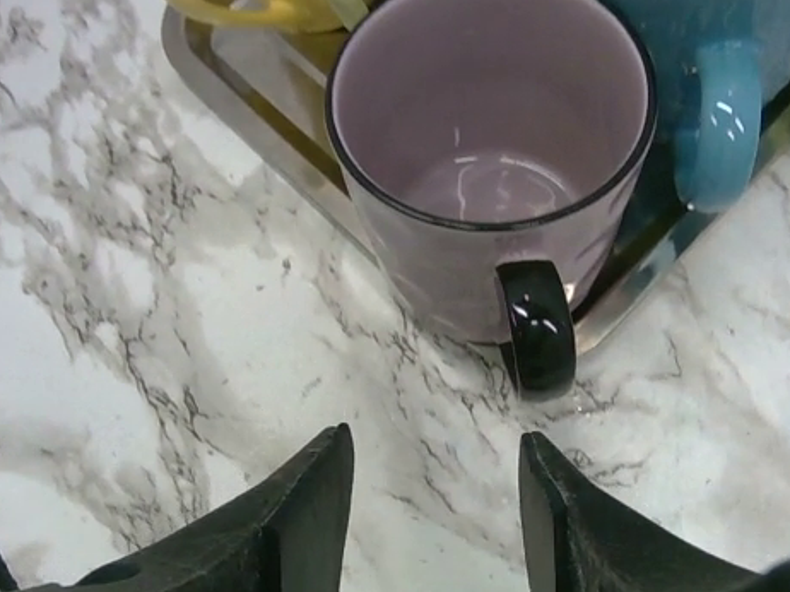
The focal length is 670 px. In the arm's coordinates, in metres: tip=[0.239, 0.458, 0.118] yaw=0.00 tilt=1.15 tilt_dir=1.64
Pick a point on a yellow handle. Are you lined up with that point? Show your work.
Yellow handle: pixel (197, 5)
Spot straight below the gripper: (490, 489)
Offset right in the image ≈ -0.086 m
Offset up in the image ≈ 0.159 m
Image right, in the arm's axes = (cos(yaw), sin(yaw)) = (cos(0.00), sin(0.00)) = (1.000, 0.000)
Image up, in the arm's axes = (-sin(yaw), cos(yaw)) = (0.000, 1.000)
Move = offset right × image right + offset up × image up = -0.086 × (1.000, 0.000) + 0.159 × (0.000, 1.000) = (-0.086, 0.159) m
Goal = tip + move = (0.239, 0.458) + (-0.086, 0.159) = (0.153, 0.617) m
Length of the move = √((-0.086)² + 0.159²) = 0.181 m
Lined up (within 0.02 m)? 0.181 ≥ 0.02, so no
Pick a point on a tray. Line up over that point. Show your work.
Tray: pixel (257, 77)
Spot straight below the gripper: (490, 489)
Offset right in the image ≈ -0.100 m
Offset up in the image ≈ 0.187 m
Image right, in the arm's axes = (cos(yaw), sin(yaw)) = (cos(0.00), sin(0.00)) = (1.000, 0.000)
Image up, in the arm's axes = (-sin(yaw), cos(yaw)) = (0.000, 1.000)
Move = offset right × image right + offset up × image up = -0.100 × (1.000, 0.000) + 0.187 × (0.000, 1.000) = (-0.100, 0.187) m
Goal = tip + move = (0.239, 0.458) + (-0.100, 0.187) = (0.139, 0.645) m
Length of the move = √((-0.100)² + 0.187²) = 0.212 m
Lined up before the move (within 0.02 m)? 0.212 ≥ 0.02, so no
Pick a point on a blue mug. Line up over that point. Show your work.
Blue mug: pixel (729, 21)
Spot straight below the gripper: (490, 489)
Offset right in the image ≈ 0.078 m
Offset up in the image ≈ 0.107 m
Image right, in the arm's axes = (cos(yaw), sin(yaw)) = (cos(0.00), sin(0.00)) = (1.000, 0.000)
Image up, in the arm's axes = (-sin(yaw), cos(yaw)) = (0.000, 1.000)
Move = offset right × image right + offset up × image up = 0.078 × (1.000, 0.000) + 0.107 × (0.000, 1.000) = (0.078, 0.107) m
Goal = tip + move = (0.239, 0.458) + (0.078, 0.107) = (0.317, 0.565) m
Length of the move = √(0.078² + 0.107²) = 0.132 m
Lined up before the move (within 0.02 m)? 0.132 ≥ 0.02, so no
